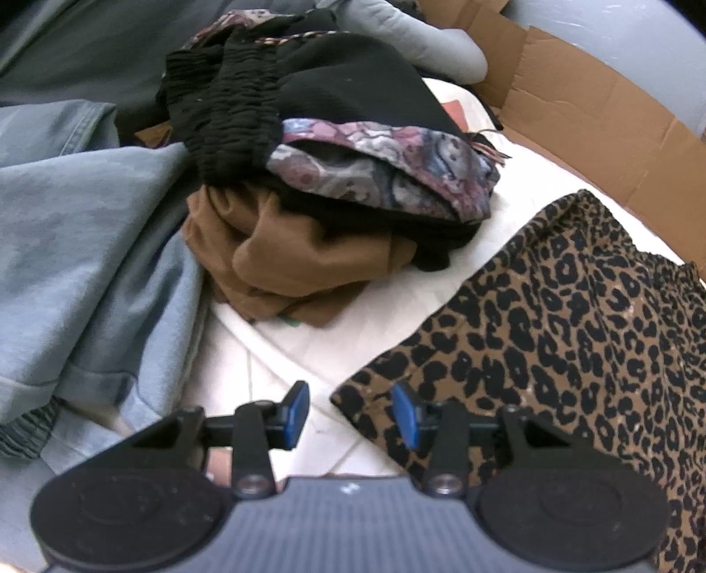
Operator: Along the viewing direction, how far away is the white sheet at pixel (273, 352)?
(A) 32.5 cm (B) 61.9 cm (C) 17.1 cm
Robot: C
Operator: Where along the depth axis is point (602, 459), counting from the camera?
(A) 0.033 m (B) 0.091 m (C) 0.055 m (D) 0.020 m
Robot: C
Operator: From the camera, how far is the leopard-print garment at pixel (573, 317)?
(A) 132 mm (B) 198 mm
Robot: B
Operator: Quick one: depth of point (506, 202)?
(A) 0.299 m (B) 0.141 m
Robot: A
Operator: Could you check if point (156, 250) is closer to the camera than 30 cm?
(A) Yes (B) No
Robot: A
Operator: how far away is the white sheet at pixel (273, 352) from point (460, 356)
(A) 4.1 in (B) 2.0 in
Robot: A
